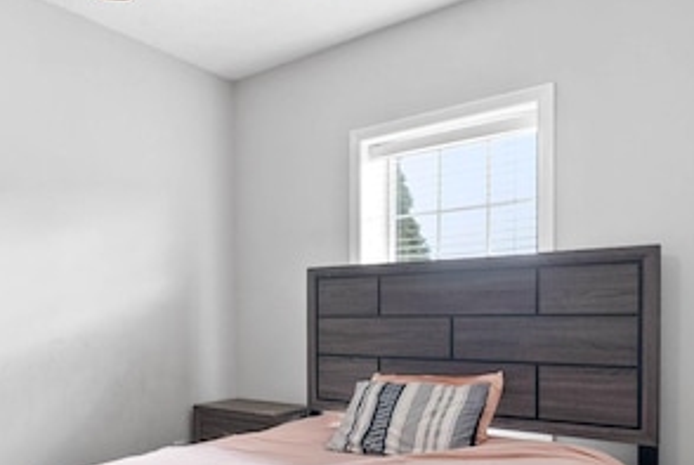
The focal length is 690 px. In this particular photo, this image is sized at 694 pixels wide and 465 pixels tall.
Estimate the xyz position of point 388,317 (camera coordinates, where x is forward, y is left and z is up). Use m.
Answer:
(3.49, -0.18, -0.43)

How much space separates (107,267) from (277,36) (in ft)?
5.12

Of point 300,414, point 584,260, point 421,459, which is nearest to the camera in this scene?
point 421,459

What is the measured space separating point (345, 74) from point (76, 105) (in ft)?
4.90

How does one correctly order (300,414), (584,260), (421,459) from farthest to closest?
1. (300,414)
2. (584,260)
3. (421,459)

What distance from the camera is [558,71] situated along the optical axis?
11.2ft

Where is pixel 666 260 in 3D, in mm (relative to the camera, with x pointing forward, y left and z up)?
(3084, -1225, -138)

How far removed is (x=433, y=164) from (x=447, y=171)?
95mm

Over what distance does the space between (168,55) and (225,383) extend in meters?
2.00

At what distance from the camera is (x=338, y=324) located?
3.65 meters

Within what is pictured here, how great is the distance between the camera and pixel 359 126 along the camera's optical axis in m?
3.96

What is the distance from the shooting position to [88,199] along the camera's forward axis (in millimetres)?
3404

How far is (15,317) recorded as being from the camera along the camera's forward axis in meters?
2.95

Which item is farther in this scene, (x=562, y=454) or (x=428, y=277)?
(x=428, y=277)

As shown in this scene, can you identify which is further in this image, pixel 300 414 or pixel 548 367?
pixel 300 414

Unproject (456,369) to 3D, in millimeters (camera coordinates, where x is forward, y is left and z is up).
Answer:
(3281, -478, -639)

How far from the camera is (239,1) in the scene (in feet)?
11.4

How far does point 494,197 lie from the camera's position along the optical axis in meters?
3.60

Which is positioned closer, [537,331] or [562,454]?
[562,454]

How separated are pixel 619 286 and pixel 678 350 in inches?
13.6

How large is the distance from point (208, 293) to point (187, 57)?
1404mm

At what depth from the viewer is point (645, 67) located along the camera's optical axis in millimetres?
3223

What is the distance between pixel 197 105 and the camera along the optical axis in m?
4.23
